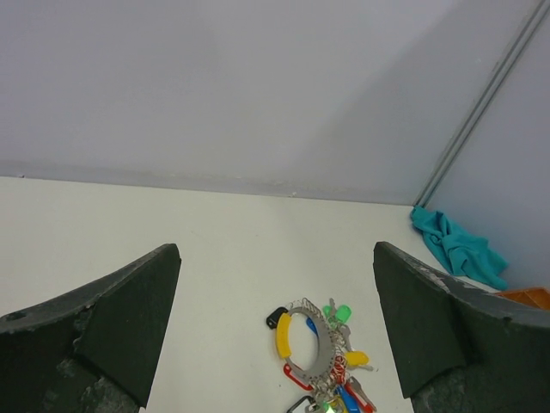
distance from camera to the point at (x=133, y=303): 101 millimeters
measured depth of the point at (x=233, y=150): 771 millimeters
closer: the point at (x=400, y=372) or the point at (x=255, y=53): The point at (x=400, y=372)
